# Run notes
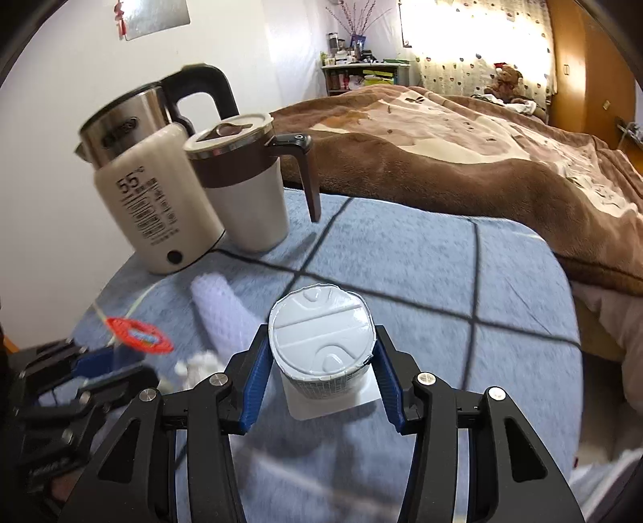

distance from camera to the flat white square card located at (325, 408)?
0.129m or so.

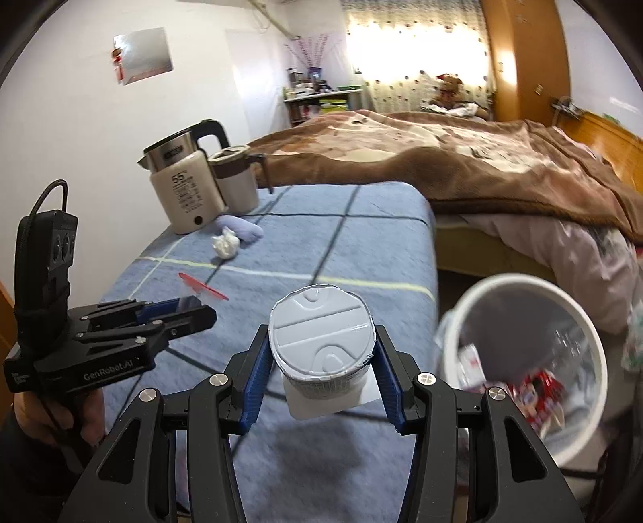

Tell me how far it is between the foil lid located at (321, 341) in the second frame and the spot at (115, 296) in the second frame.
approx 0.490m

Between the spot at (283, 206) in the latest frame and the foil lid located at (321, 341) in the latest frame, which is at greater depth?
The farther one is the spot at (283, 206) in the latest frame.

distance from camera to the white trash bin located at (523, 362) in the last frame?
Looks like 0.255m.

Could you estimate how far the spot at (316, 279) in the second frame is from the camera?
It's 0.314m away.

